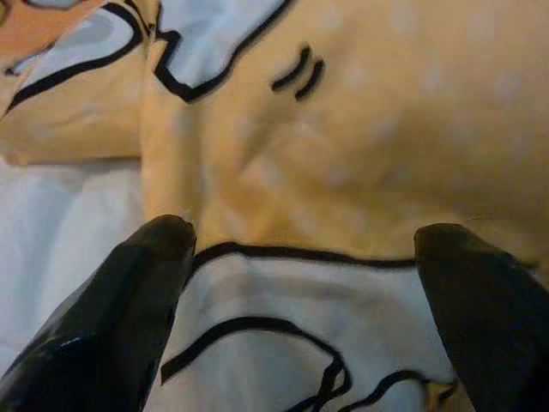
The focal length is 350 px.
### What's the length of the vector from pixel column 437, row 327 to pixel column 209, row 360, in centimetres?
8.2 cm

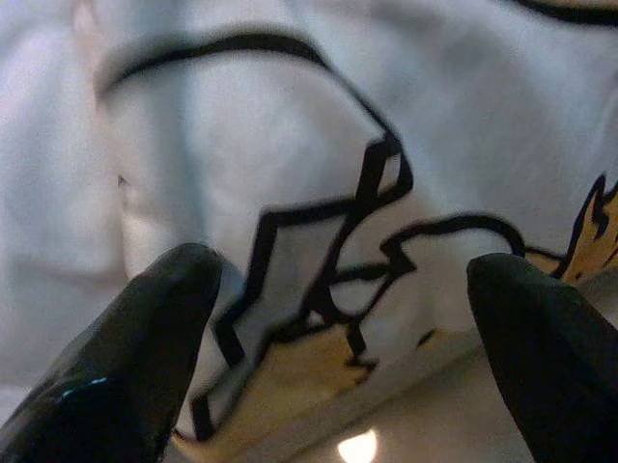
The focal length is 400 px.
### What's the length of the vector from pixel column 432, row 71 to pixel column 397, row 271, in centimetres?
6.3 cm

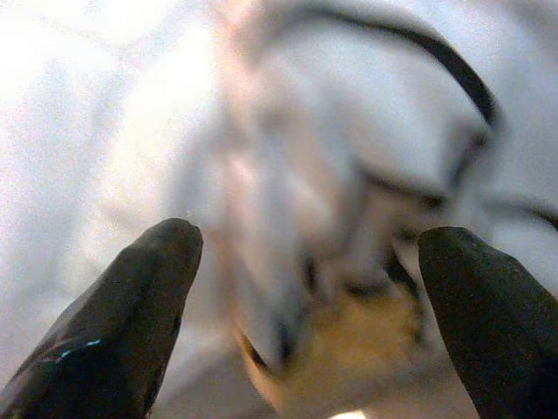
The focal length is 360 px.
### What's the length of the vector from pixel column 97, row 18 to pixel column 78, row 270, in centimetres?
7.8 cm

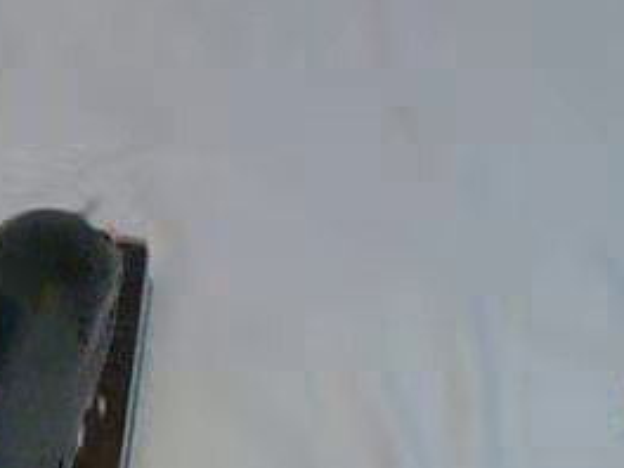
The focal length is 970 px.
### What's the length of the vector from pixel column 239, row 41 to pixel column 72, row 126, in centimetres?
11.7 cm

